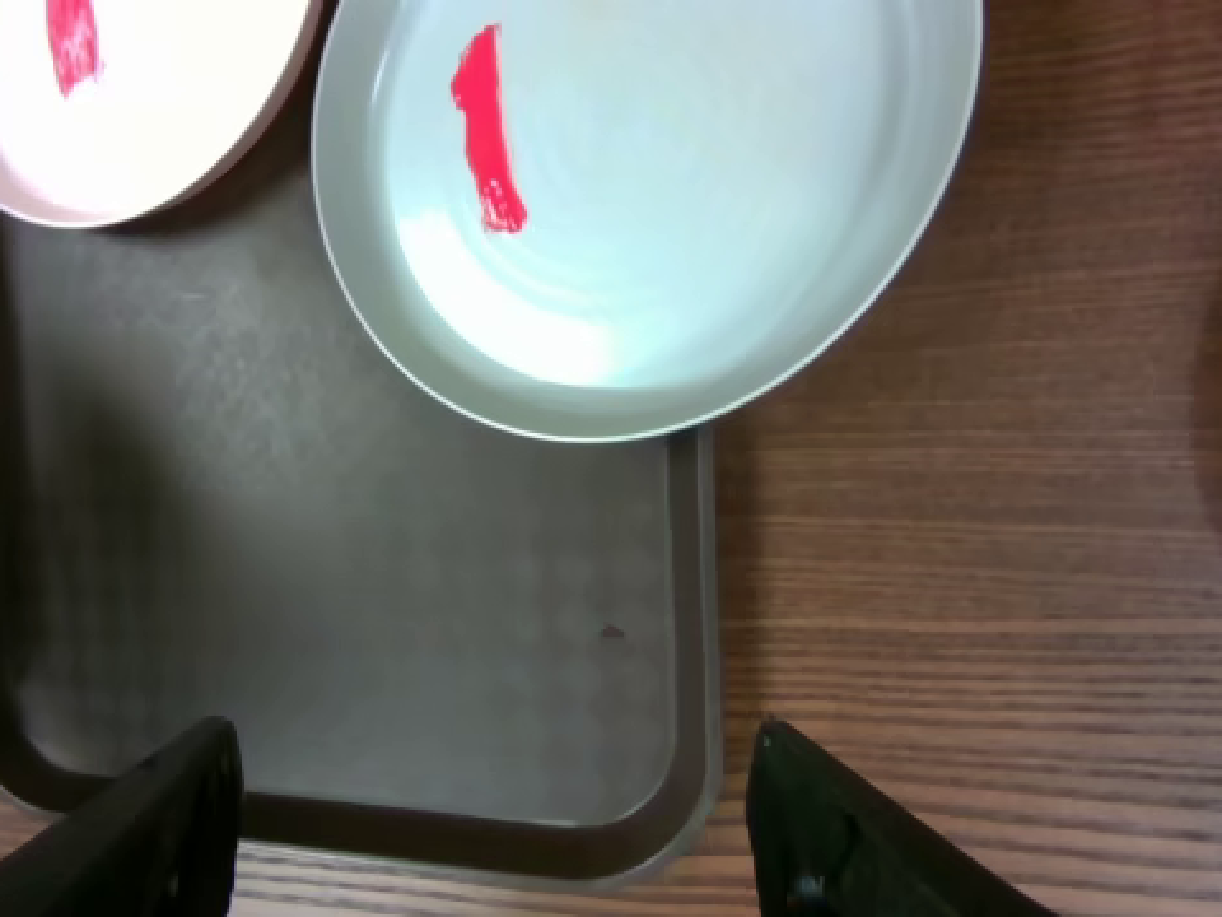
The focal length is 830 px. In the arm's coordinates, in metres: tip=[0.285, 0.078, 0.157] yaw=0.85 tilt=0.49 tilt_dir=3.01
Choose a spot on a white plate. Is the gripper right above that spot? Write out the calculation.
White plate: at (85, 141)
Going straight down, the gripper lands at: (652, 557)
Error right in the picture ≈ -0.214 m
Error up in the picture ≈ 0.148 m
Picture right, in the arm's axes = (cos(yaw), sin(yaw)) = (cos(0.85), sin(0.85)) = (0.660, 0.751)
Picture up, in the arm's axes = (-sin(yaw), cos(yaw)) = (-0.751, 0.660)
Move = error right × picture right + error up × picture up = -0.214 × (0.660, 0.751) + 0.148 × (-0.751, 0.660) = (-0.252, -0.063) m
Goal = tip + move = (0.285, 0.078) + (-0.252, -0.063) = (0.033, 0.015) m
Distance to move = √((-0.252)² + (-0.063)²) = 0.260 m
Lined up (within 0.02 m)? 0.260 ≥ 0.02, so no
